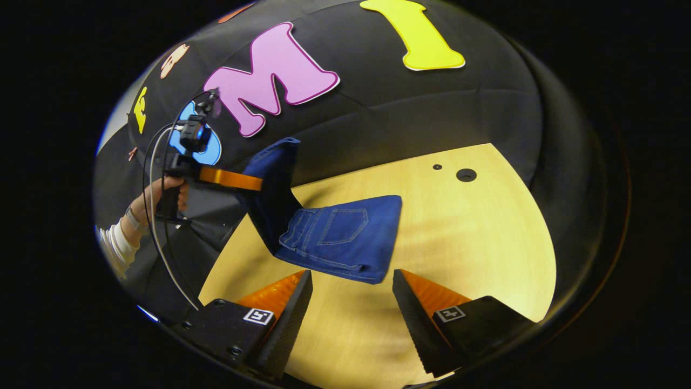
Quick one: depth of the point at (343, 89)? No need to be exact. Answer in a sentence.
In camera coordinates, the point at (343, 89) has a depth of 343 mm.
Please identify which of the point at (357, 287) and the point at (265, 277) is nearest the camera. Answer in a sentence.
Of the point at (357, 287) and the point at (265, 277), the camera is closer to the point at (357, 287).
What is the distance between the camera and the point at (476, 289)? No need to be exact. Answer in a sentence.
The camera is separated from the point at (476, 289) by 189 mm.
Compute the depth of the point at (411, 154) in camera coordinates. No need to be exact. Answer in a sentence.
The image puts the point at (411, 154) at a depth of 517 mm.
